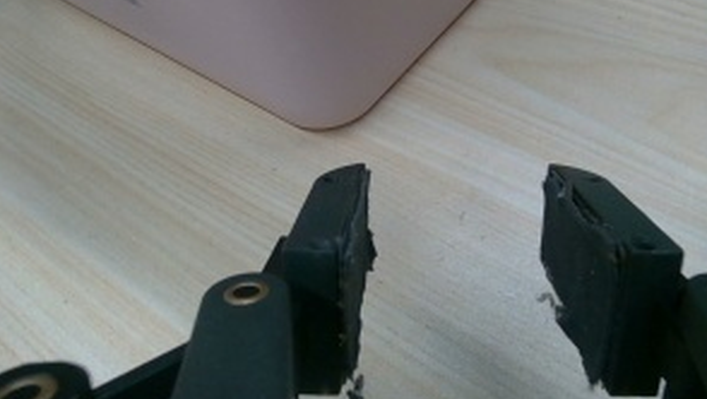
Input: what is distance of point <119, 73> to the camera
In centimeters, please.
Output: Around 21.7cm.
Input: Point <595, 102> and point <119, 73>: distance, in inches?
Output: I'd say 7.2in.
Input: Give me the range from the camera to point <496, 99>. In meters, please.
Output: It's about 0.177m away.
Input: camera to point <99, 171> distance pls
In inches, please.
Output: About 7.5in.
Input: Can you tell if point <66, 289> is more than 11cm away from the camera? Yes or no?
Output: yes
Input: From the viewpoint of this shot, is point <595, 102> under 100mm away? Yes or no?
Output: no
